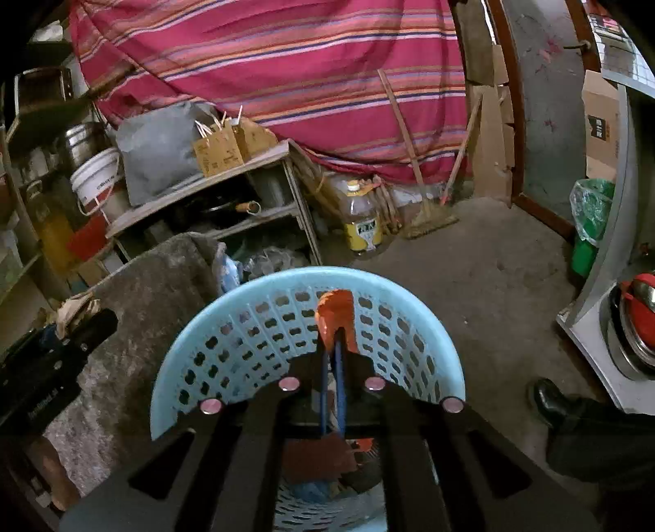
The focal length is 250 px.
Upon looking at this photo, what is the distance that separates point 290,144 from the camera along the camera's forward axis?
2.954 ft

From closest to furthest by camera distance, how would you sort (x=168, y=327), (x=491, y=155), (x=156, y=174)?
(x=168, y=327) < (x=156, y=174) < (x=491, y=155)

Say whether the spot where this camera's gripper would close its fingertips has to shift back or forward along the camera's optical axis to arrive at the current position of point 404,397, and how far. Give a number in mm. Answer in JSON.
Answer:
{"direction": "back", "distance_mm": 56}

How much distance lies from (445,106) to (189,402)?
1481 millimetres

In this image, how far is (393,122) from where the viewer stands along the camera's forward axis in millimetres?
1036

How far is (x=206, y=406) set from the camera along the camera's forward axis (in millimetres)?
66

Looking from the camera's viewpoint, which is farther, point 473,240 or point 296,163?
point 473,240

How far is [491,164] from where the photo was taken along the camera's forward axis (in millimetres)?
1155

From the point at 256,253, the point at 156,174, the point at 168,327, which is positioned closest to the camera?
the point at 168,327

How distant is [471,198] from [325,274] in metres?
1.463

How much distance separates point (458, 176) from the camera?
1.227 metres

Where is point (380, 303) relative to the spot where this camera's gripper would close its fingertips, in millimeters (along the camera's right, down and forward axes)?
(47, -4, 101)

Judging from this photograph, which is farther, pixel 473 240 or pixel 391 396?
pixel 473 240

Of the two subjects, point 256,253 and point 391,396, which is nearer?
point 391,396

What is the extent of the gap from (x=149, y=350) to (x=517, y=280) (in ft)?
3.620

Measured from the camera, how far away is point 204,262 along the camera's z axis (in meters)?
0.441

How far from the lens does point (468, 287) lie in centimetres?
84.3

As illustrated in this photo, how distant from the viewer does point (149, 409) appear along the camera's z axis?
0.167 meters

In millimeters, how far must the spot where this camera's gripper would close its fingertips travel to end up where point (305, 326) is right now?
173

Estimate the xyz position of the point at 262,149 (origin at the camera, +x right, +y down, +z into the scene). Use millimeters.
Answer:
(-238, -429, 809)

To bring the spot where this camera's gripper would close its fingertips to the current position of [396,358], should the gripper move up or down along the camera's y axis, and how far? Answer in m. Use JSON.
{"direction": "down", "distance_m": 0.057}

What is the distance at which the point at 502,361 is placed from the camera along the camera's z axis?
0.583m

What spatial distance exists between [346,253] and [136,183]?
102.1 cm

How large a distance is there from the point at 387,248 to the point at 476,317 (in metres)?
0.528

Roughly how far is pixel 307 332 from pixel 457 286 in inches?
29.82

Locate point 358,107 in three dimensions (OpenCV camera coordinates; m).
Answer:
(0.136, -0.742, 0.980)

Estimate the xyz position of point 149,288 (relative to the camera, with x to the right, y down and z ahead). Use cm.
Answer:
(-29.3, 3.2, 33.6)
